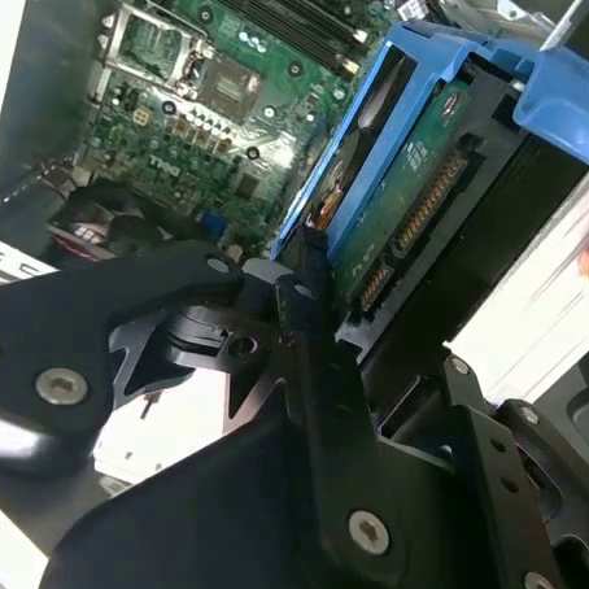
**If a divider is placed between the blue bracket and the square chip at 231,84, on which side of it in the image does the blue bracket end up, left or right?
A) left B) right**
B

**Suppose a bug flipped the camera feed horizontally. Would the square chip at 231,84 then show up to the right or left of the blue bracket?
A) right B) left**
A

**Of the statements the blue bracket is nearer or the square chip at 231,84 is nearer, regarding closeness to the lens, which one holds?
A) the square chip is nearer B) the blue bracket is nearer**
B

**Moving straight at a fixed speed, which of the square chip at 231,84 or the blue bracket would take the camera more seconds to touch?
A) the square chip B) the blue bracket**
A

